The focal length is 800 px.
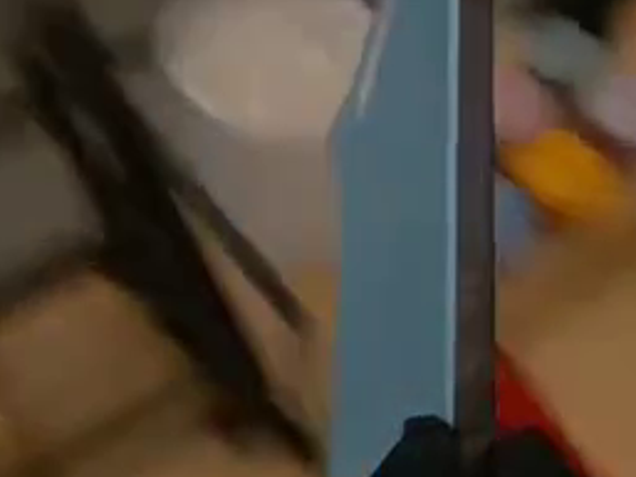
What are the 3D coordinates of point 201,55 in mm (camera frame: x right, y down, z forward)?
(-56, -90, 414)

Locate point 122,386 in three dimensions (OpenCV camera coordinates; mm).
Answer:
(-116, 90, 484)

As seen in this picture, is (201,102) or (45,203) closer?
(201,102)

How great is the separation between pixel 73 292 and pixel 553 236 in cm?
29.6

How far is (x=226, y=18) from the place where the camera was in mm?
429

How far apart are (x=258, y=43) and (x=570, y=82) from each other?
0.189 m

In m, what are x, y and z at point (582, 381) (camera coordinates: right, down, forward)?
(0.166, 0.090, 0.485)

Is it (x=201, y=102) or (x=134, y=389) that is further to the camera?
(x=134, y=389)

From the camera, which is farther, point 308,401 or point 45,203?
point 45,203

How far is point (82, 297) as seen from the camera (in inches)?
20.33

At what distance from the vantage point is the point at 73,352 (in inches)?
19.53

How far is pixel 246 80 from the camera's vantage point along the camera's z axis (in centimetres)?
40.6

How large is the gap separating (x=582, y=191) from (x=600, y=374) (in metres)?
0.125

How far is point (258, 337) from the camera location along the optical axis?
0.455 meters

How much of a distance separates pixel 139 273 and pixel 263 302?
0.093 meters

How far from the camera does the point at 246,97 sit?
40.2cm

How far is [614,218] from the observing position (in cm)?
47.8

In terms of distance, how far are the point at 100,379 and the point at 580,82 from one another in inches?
13.28

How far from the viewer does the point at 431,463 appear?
8.7 centimetres

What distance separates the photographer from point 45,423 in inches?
18.47

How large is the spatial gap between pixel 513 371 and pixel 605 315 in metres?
0.101
